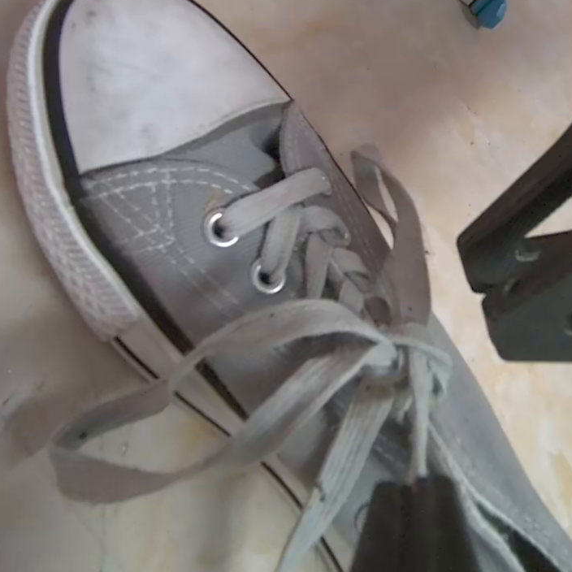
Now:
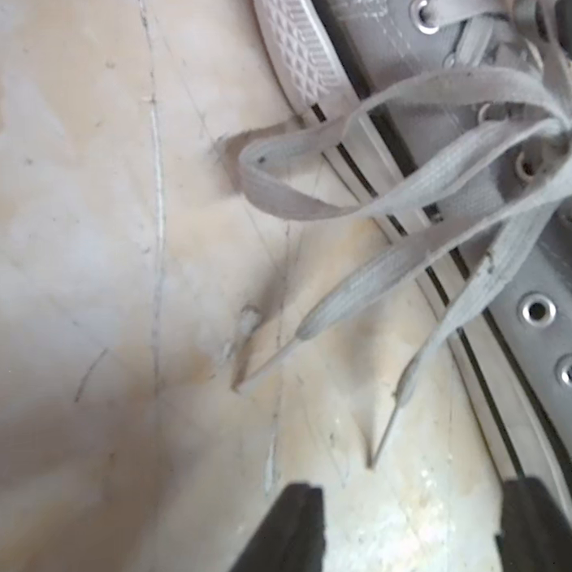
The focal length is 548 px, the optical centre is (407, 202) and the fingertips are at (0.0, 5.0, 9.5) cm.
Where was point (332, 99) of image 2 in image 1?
[133, 334]
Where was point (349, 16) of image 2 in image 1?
[133, 252]
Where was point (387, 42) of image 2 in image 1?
[178, 273]
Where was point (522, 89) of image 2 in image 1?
[333, 319]
